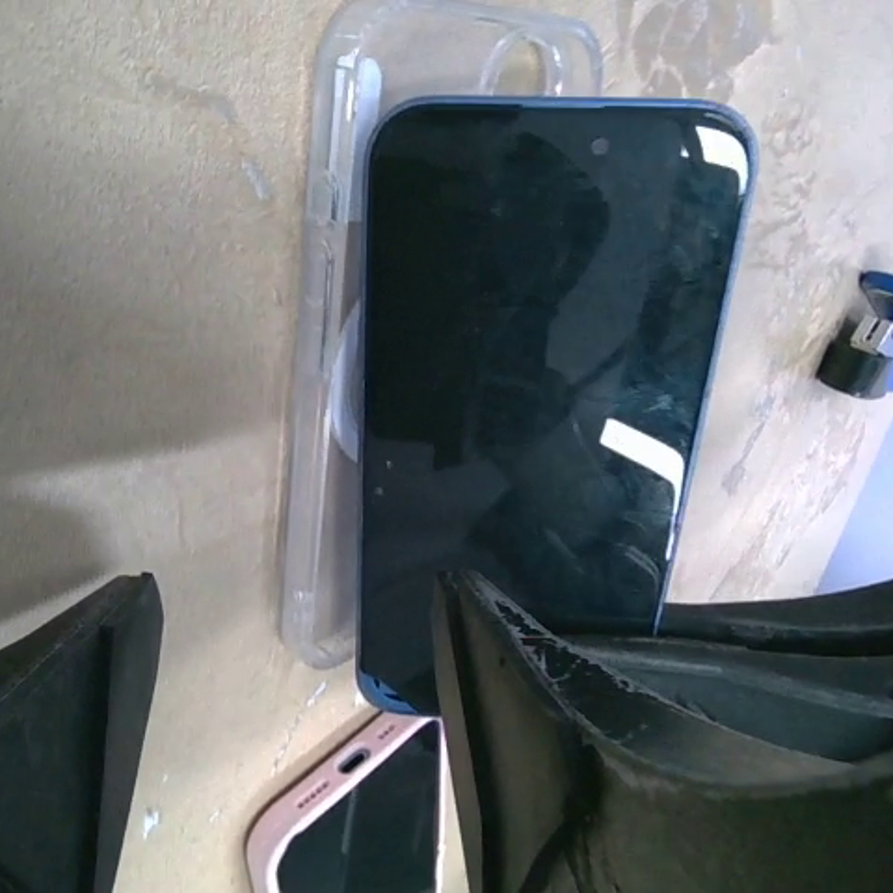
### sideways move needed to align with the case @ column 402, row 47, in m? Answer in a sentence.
To be in line with the case @ column 402, row 47, the fingertips should slide 0.020 meters right.

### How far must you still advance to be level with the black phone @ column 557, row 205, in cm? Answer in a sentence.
The approach-axis offset between the TCP and the black phone @ column 557, row 205 is 5.4 centimeters.

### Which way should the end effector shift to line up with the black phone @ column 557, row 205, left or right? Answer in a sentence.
Aligning the TCP with the black phone @ column 557, row 205 requires a shift to the right.

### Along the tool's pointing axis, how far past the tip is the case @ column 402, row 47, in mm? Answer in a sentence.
The approach-axis offset between the TCP and the case @ column 402, row 47 is 80 millimeters.

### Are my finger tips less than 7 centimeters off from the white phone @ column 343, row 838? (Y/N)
N

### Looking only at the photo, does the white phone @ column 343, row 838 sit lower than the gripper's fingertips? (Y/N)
Y.

